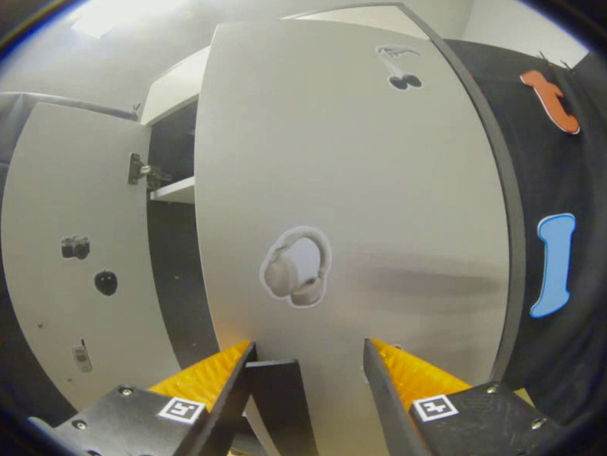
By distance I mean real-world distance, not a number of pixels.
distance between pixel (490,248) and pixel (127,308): 44.0 cm
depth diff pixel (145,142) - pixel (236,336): 19.8 cm
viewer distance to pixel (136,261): 31.2 cm
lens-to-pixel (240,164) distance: 15.7 cm
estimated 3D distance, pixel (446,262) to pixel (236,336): 15.8 cm
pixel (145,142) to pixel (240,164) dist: 32.5 cm
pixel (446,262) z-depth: 15.3 cm
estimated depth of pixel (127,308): 27.4 cm
